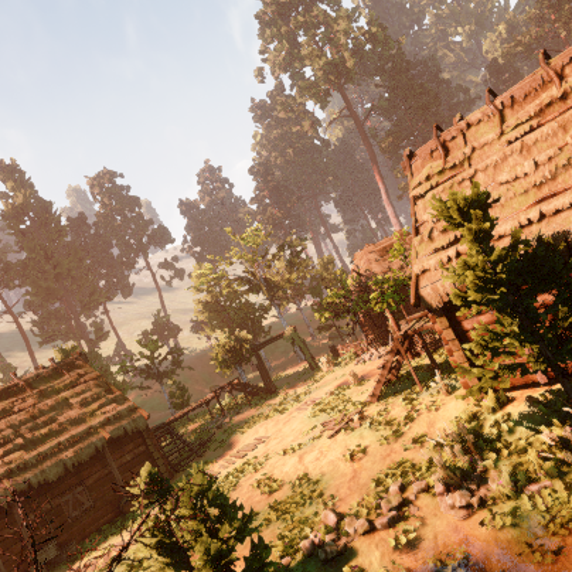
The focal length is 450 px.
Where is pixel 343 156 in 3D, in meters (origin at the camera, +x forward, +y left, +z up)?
(78.36, -9.88, 22.35)

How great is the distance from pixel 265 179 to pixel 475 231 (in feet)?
205

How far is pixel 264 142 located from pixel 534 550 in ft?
243

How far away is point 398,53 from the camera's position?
63.3 metres

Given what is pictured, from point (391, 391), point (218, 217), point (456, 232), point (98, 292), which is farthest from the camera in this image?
point (218, 217)

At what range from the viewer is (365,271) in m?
30.5

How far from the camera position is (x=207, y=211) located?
247ft

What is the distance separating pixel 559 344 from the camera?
11798mm

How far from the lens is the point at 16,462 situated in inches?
727

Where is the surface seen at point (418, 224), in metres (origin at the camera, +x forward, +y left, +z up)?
(14.96, -4.35, 2.03)

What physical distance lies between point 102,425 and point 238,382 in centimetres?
1038

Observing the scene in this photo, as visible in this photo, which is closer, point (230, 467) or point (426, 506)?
point (426, 506)

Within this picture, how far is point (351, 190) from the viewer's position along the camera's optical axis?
77852mm

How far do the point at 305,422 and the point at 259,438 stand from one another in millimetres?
2589

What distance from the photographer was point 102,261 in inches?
2483

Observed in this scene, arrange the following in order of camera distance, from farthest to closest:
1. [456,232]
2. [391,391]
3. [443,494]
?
1. [391,391]
2. [456,232]
3. [443,494]

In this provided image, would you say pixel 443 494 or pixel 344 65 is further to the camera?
pixel 344 65

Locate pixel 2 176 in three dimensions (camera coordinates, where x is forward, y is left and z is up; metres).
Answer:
(57.82, 36.43, 14.08)

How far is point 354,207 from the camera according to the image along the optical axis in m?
76.9

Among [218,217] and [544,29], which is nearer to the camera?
[544,29]

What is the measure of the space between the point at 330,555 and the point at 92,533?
44.2 feet

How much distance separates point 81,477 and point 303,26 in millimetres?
64835

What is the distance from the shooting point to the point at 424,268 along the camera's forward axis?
536 inches
